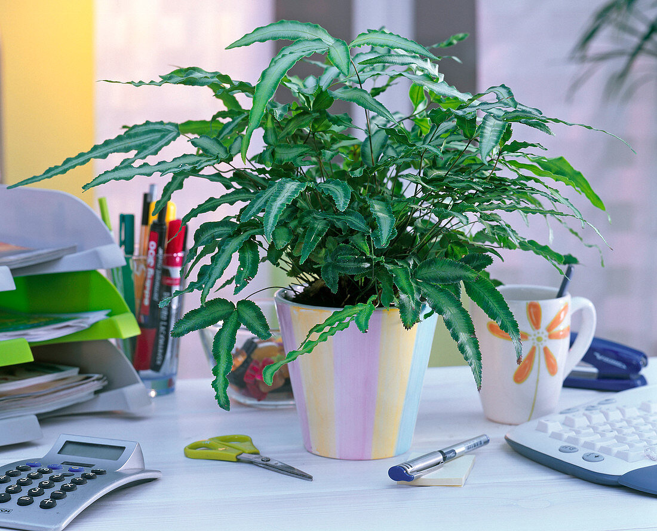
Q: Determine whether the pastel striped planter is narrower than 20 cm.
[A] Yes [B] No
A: [A]
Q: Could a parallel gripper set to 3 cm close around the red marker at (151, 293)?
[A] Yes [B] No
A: [A]
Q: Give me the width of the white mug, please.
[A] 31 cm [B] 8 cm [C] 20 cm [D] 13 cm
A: [B]
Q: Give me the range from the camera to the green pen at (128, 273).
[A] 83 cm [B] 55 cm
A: [A]
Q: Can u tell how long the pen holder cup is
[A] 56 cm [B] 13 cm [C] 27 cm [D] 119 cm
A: [B]
